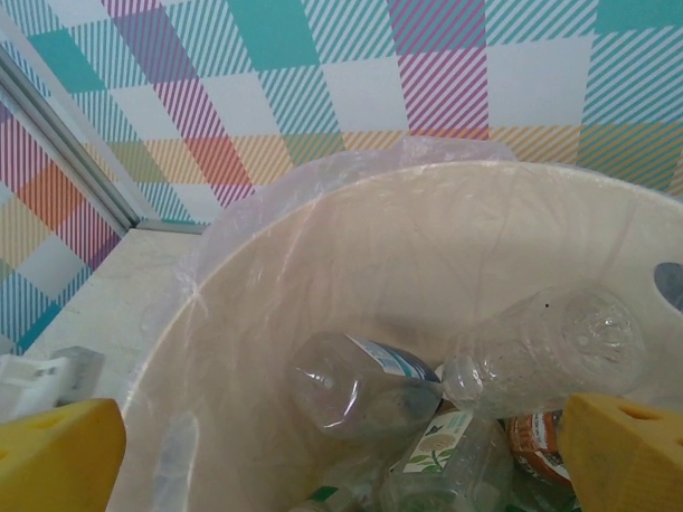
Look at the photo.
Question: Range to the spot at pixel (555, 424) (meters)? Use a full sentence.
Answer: Along the camera's viewing axis, the spot at pixel (555, 424) is 0.264 meters out.

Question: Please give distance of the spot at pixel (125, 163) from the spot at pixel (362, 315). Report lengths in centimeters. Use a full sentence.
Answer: The straight-line distance between the spot at pixel (125, 163) and the spot at pixel (362, 315) is 62.2 centimeters.

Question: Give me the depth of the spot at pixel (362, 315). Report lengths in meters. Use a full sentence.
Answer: The spot at pixel (362, 315) lies at roughly 0.311 meters from the camera.

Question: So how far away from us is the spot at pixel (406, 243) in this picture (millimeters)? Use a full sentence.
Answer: Relative to the camera, the spot at pixel (406, 243) sits at a depth of 275 millimeters.

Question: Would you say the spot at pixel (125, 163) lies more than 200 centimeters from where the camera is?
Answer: No

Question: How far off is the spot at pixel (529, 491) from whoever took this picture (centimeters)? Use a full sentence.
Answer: The z-distance from the camera to the spot at pixel (529, 491) is 30.8 centimeters.

